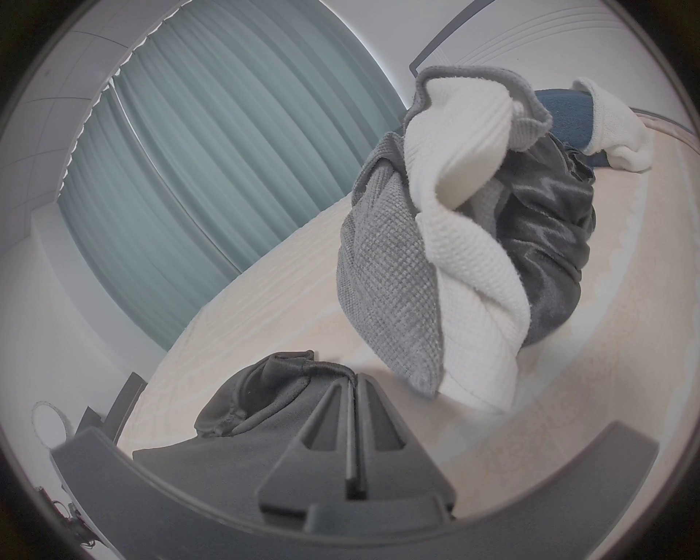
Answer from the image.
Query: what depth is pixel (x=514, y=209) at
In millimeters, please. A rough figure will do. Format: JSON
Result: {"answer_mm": 62}
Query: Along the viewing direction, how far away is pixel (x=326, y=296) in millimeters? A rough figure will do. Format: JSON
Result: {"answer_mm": 226}
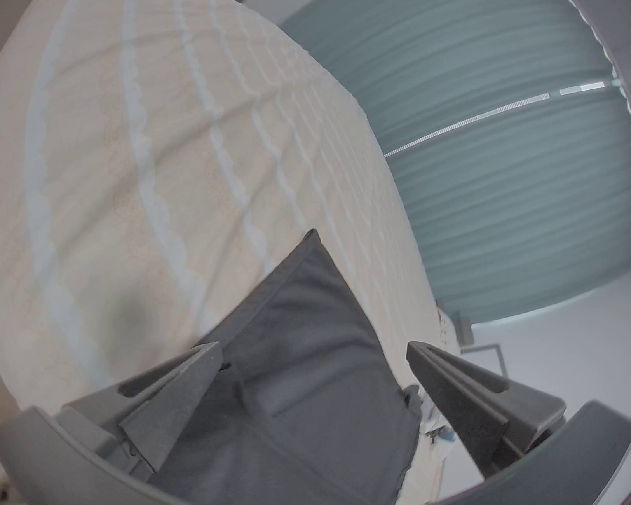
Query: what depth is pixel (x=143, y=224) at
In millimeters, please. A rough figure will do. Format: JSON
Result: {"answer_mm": 103}
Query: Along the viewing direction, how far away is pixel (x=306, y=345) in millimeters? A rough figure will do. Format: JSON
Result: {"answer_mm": 189}
